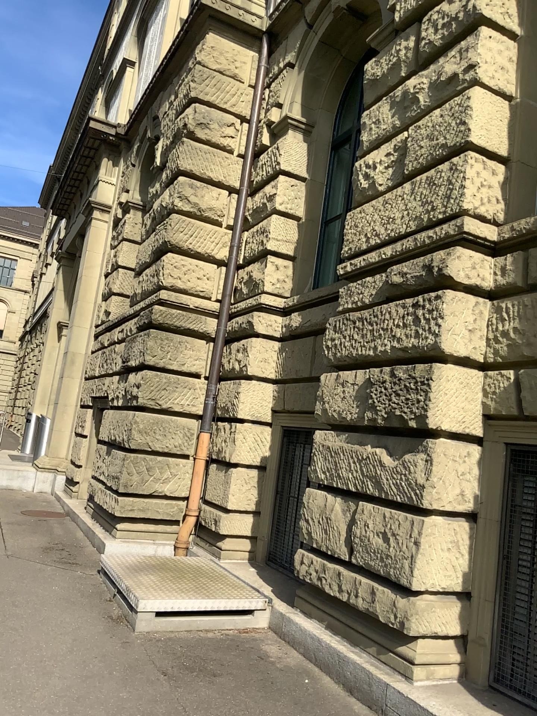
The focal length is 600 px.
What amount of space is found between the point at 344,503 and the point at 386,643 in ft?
3.33

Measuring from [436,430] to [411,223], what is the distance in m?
1.69

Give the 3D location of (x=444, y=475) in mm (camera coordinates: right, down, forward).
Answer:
(1166, 824, 3924)

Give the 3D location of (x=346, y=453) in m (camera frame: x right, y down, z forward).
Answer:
(0.62, 0.81, 4.68)

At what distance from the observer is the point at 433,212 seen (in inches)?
176

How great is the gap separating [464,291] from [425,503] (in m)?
1.46

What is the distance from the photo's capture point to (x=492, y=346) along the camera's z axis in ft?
13.4

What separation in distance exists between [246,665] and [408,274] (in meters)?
3.09

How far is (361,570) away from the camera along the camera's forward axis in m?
4.28

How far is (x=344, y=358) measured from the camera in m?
4.98

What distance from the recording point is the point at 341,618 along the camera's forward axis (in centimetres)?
443

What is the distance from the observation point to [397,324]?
4.42 metres

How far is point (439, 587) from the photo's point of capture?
3816 mm

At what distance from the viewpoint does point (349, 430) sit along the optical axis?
4734 millimetres

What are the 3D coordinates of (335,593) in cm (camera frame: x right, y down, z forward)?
(51, 183, 449)

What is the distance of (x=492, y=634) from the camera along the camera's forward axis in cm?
387
